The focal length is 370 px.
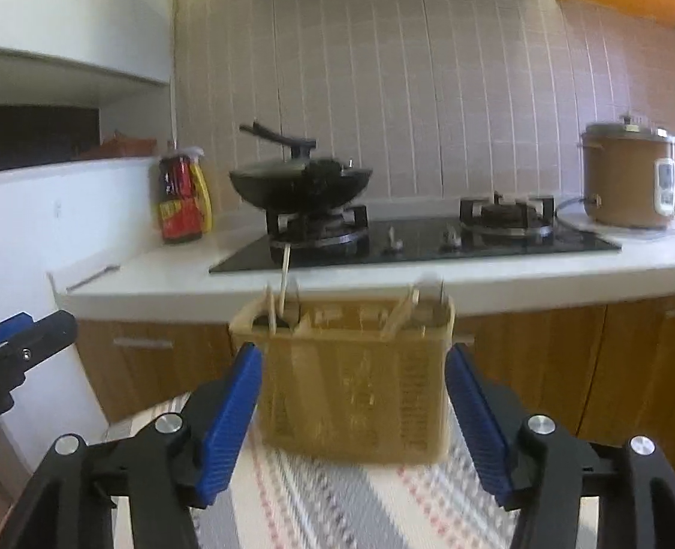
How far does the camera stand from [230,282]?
1.822ft

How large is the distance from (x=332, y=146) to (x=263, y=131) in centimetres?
36.9

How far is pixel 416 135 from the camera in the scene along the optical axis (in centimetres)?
96.6

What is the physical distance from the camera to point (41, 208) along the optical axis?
0.551 meters

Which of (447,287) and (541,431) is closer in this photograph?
(541,431)

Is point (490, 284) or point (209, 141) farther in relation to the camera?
point (209, 141)

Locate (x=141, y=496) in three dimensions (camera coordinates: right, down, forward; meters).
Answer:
(-0.039, 0.044, 0.056)

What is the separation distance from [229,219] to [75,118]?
2.225 feet

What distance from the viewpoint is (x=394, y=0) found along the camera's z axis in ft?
2.783

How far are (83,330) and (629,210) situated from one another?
1192 millimetres

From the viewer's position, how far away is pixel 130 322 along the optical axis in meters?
0.579

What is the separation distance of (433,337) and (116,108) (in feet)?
4.250

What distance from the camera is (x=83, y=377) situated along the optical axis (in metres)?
0.644

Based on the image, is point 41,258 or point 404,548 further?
point 41,258

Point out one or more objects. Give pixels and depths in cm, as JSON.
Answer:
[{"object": "yellow slotted utensil basket", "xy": [359, 383], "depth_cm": 28.7}]

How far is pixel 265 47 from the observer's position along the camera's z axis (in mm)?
940

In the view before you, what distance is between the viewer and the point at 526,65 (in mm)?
849

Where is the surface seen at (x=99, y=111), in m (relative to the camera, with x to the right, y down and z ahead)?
(-0.870, -0.576, 1.039)
